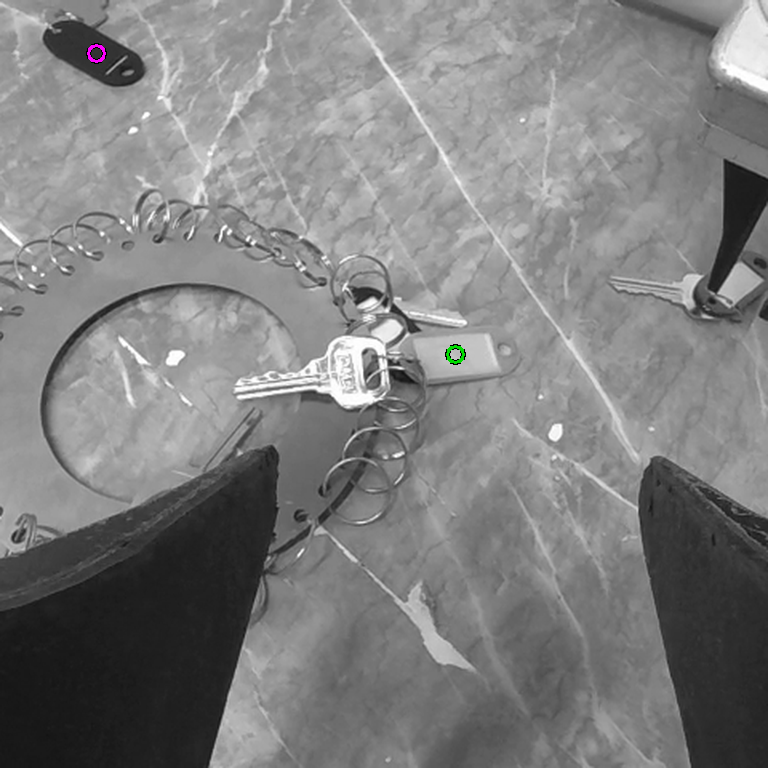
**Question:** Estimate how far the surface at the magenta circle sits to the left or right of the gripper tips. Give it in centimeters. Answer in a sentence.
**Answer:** The left-right offset of the surface at the magenta circle with respect to the end effector is 17.5 cm left.

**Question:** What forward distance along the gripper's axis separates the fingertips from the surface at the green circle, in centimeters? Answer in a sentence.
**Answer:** The forward offset of the surface at the green circle from the gripper's fingertips along the gripper's pointing direction is 9.4 cm.

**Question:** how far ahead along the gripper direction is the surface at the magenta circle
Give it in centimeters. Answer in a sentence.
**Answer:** The axial distance from the jaws to the surface at the magenta circle is 23.8 cm.

